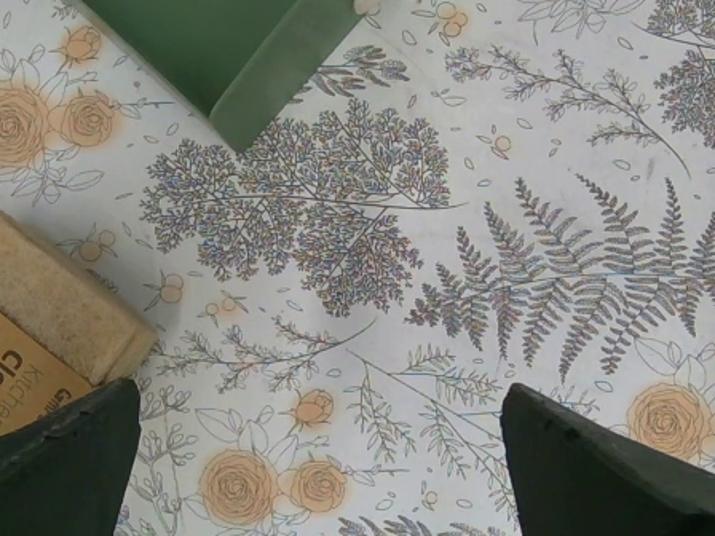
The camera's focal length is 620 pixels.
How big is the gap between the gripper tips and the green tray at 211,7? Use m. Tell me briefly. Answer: The Euclidean distance from the gripper fingertips to the green tray at 211,7 is 0.246 m.
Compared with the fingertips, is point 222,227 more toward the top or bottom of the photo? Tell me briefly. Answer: Point 222,227 is closer to the top edge than the fingertips.
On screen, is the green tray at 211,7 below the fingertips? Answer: No.
